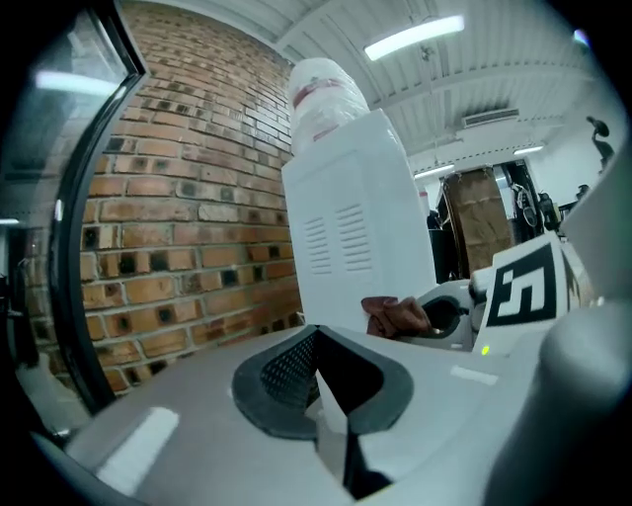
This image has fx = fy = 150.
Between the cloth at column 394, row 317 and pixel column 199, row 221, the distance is 447 mm.
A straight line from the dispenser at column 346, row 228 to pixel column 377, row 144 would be 161 mm long.
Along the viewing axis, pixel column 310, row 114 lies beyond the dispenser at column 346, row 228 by 56 mm.
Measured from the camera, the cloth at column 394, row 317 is 154 mm away.
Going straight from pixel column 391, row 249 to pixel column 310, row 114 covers 410 mm.
